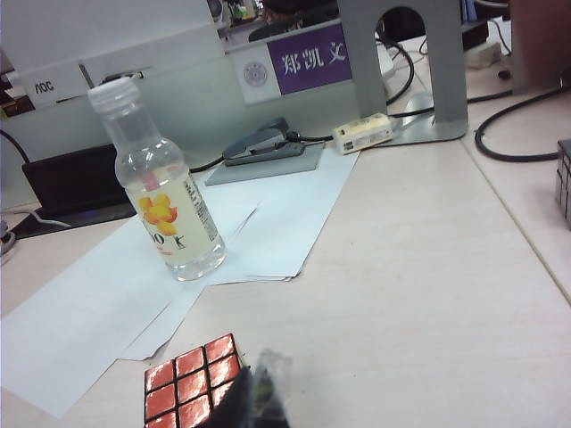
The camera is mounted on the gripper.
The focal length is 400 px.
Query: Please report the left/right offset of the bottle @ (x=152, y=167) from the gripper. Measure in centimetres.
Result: 12.1 centimetres to the left
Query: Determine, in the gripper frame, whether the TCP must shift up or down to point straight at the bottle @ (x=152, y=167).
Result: down
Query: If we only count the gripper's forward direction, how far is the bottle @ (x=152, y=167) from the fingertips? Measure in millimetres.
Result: 268 millimetres
